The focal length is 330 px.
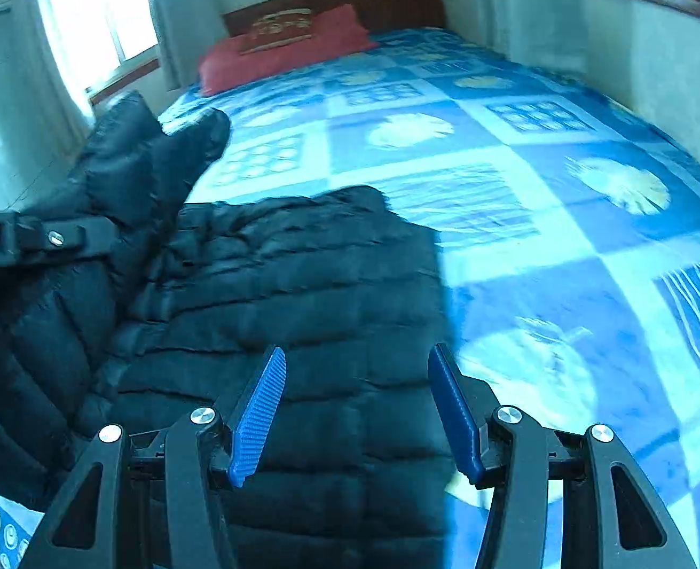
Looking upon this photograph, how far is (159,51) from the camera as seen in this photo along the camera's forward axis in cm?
124.7

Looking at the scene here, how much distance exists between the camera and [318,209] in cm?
33.3

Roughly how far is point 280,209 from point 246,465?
1.006 feet

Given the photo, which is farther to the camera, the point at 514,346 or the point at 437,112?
the point at 437,112

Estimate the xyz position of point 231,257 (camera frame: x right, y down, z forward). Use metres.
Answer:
(-0.117, -0.026, 0.308)

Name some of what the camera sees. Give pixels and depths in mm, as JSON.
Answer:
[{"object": "bed", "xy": [543, 203], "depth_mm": 293}]

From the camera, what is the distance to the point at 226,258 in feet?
1.011

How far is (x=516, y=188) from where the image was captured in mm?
320

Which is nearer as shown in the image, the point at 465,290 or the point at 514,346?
the point at 514,346

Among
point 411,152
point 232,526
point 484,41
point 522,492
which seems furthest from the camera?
point 484,41

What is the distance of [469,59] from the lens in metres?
0.780

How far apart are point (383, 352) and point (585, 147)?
416 mm

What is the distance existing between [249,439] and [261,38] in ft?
5.147

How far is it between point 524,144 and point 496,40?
0.558 metres

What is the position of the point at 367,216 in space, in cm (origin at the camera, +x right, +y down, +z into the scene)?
(1.7, -6.5, 31.2)

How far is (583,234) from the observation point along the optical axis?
25.3 cm

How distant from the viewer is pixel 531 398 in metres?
0.180

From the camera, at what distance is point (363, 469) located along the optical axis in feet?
0.538
